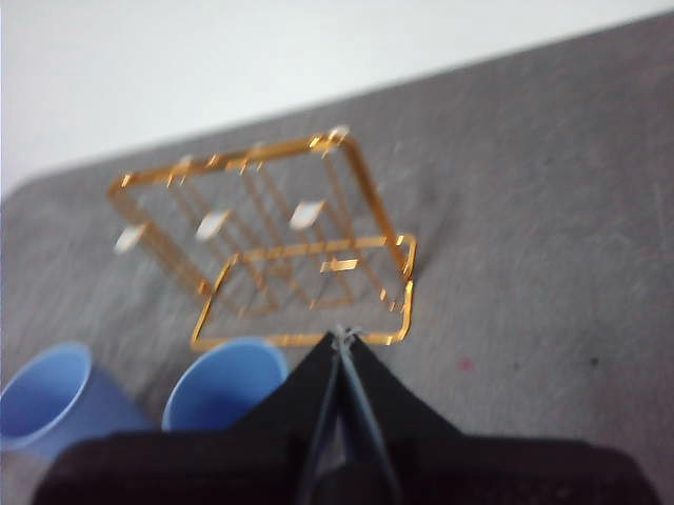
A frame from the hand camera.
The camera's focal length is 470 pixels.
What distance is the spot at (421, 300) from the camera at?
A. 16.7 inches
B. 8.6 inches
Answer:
A
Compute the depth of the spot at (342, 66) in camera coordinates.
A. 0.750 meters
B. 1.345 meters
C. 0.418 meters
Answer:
A
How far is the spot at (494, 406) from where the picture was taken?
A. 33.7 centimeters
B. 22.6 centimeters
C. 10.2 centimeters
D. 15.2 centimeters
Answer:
A
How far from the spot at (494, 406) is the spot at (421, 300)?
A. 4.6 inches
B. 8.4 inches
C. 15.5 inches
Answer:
A
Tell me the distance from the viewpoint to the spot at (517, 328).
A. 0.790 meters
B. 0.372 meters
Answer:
B
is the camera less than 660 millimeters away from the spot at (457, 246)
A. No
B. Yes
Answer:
B
